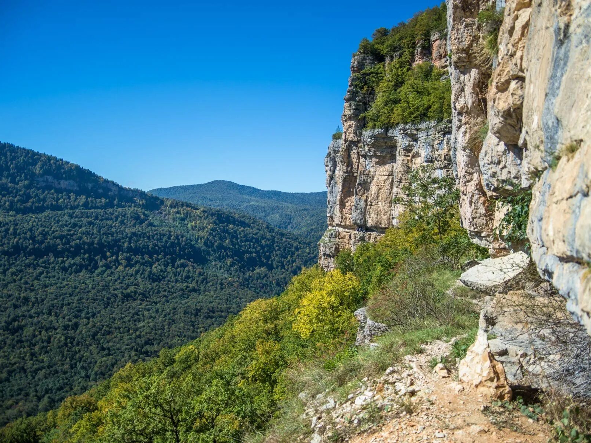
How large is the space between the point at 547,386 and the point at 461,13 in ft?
30.1

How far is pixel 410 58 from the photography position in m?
30.4

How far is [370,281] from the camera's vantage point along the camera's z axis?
835 inches

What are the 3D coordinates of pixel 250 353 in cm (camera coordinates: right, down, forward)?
(-300, 887, 2404)

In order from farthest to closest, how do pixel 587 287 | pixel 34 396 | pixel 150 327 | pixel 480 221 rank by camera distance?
pixel 150 327 > pixel 34 396 > pixel 480 221 > pixel 587 287

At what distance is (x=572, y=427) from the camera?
4395 mm

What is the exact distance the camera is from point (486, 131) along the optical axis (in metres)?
8.69

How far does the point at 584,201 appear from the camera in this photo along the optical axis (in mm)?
2876

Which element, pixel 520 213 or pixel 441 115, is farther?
pixel 441 115

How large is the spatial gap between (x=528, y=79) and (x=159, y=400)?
51.8ft

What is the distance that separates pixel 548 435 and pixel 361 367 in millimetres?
3674

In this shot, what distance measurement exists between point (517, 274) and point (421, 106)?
72.1 feet

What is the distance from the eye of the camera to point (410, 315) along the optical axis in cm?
1068

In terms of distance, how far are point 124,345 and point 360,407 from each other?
75874 millimetres

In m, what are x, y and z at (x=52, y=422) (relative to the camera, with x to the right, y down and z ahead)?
(-26.19, 21.79, 39.01)

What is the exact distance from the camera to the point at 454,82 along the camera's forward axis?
10267 millimetres

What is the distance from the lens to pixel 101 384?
144ft

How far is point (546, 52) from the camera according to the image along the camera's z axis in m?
4.25

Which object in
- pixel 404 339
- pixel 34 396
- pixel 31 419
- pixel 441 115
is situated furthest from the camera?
pixel 34 396

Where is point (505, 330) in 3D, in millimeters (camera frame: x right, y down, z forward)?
(3489, 1816, 5863)

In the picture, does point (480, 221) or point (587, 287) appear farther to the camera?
point (480, 221)

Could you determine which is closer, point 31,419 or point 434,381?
point 434,381

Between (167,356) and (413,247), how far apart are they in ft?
105
